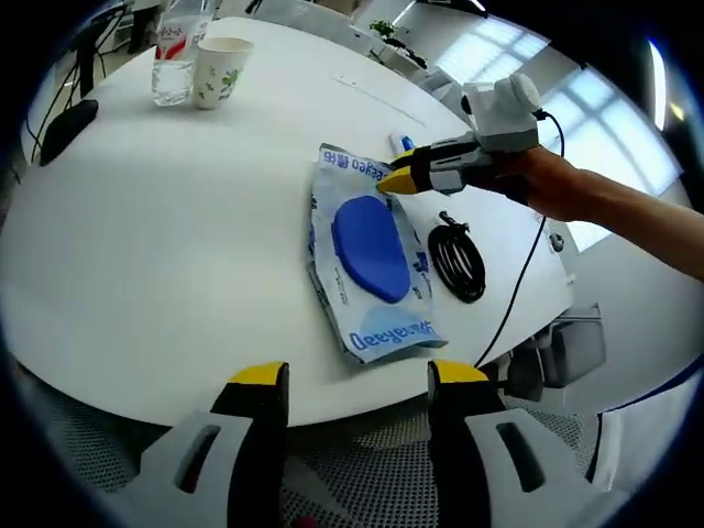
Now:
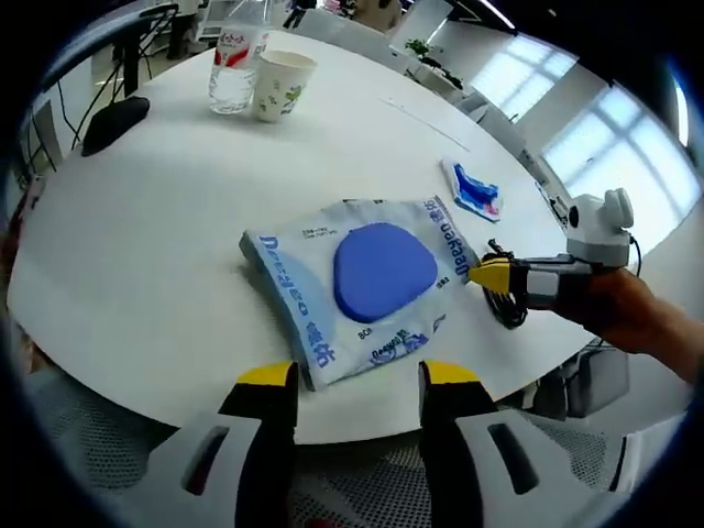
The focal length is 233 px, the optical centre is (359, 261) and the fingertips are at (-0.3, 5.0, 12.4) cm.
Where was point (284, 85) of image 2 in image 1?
[220, 70]
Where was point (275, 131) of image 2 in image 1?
[215, 117]
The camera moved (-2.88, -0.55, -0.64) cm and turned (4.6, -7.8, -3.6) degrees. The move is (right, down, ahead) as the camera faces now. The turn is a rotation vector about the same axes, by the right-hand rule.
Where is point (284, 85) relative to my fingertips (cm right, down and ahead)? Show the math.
Match in image 1: (220, 70)
Lens distortion: too large to triangulate
Estimated depth ≈ 17.8 cm
Right of the camera ≈ -7.7 cm
Down from the camera ≈ -18.1 cm
Offset = (right, down, depth) - fingertips = (-7.7, -18.1, 17.8) - (-0.3, 5.0, 12.4) = (-7.4, -23.1, 5.4) cm
Is that point where the fingertips would close? no
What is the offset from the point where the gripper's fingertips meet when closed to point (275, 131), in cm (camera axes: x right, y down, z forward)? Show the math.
Match in image 1: (215, 117)
Lens distortion: too large to triangulate
Estimated depth ≈ 21.9 cm
Right of the camera ≈ -9.4 cm
Down from the camera ≈ -14.6 cm
Offset = (right, down, depth) - fingertips = (-9.4, -14.6, 21.9) - (-0.3, 5.0, 12.4) = (-9.1, -19.6, 9.5) cm
Is that point where the fingertips would close? no
